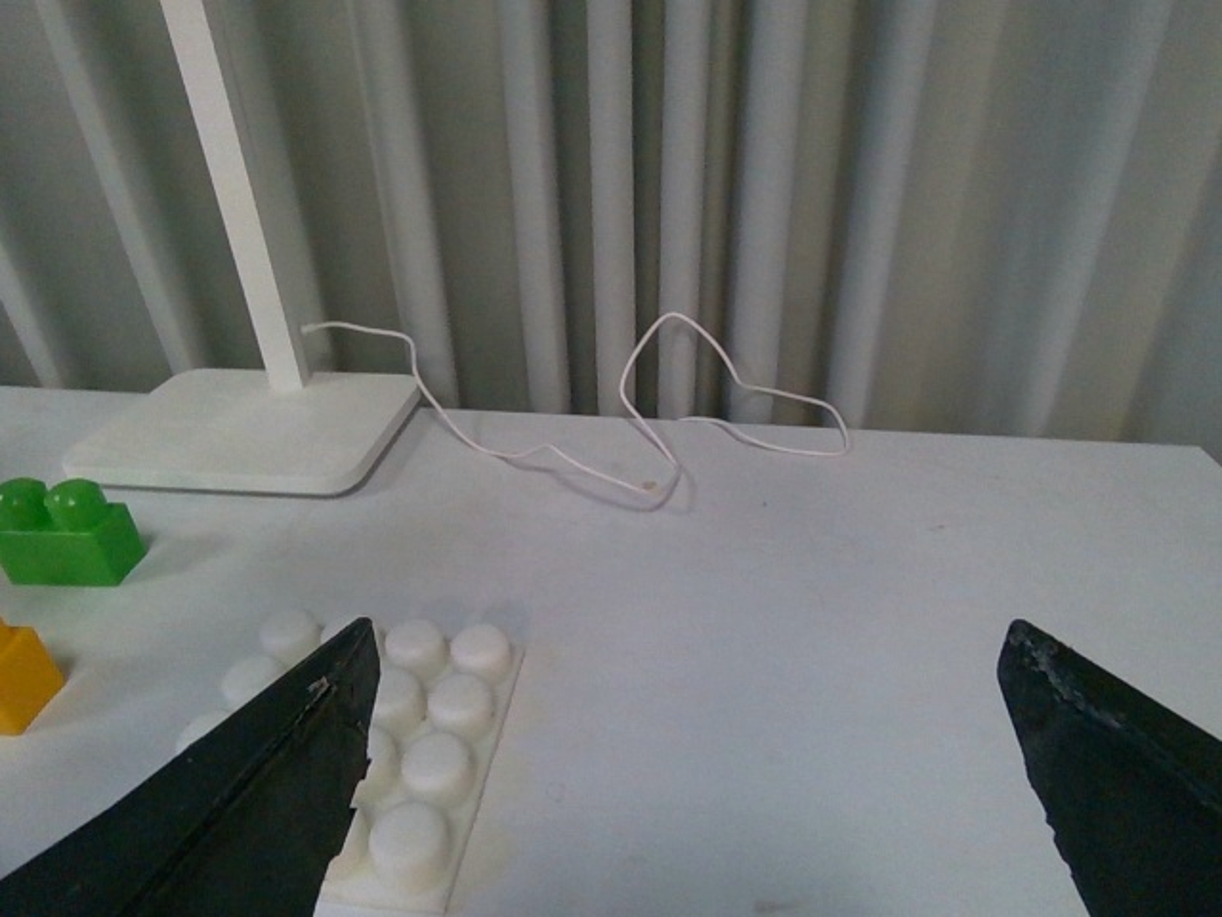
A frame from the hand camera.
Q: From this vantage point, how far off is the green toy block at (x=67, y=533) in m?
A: Close to 0.407 m.
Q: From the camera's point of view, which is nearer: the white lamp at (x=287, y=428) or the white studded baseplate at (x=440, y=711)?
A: The closer one is the white studded baseplate.
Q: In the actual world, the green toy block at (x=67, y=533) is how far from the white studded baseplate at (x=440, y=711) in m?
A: Just about 0.249 m.
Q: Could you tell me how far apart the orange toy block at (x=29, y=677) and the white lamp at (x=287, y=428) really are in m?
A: ~0.245 m
